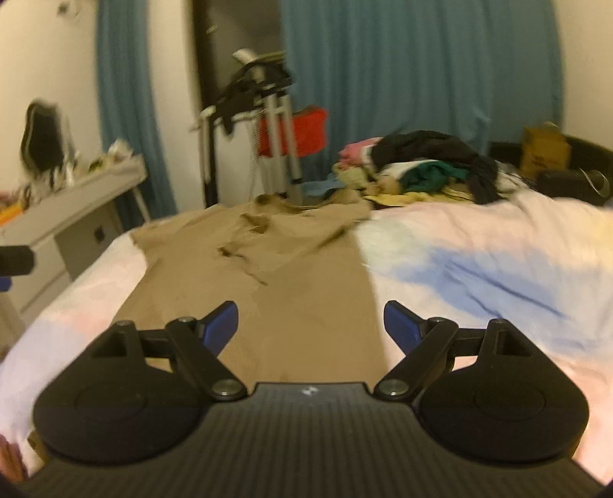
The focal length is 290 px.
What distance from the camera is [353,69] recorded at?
1.306m

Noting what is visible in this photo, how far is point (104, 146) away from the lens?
5.188 ft

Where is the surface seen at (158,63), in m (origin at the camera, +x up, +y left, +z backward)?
(1.193, 1.036, -1.446)

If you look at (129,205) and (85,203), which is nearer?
(85,203)

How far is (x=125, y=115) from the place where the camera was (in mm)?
1519

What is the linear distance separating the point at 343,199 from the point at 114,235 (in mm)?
1941

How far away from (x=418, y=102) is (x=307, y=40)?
0.694 meters

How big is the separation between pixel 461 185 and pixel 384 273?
90.8 centimetres

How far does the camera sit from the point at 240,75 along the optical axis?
0.841m

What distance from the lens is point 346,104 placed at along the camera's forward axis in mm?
1413

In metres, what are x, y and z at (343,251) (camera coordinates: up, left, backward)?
(-0.020, -0.052, -0.452)

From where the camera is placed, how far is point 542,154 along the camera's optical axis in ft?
3.585

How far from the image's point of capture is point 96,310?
1.219 feet

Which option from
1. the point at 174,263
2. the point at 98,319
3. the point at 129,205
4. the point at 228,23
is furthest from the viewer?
the point at 129,205

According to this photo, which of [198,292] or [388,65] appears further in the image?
[388,65]

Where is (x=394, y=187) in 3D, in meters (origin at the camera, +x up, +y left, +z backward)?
(0.216, -0.348, -1.139)

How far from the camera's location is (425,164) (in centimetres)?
106.7

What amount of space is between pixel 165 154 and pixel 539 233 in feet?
6.722

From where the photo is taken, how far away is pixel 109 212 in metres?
1.707

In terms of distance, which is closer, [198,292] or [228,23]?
[198,292]

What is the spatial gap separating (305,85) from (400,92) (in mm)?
520

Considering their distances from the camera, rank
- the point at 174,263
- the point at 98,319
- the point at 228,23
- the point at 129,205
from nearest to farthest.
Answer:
the point at 98,319 → the point at 174,263 → the point at 228,23 → the point at 129,205

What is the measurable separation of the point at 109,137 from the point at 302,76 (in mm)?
1419
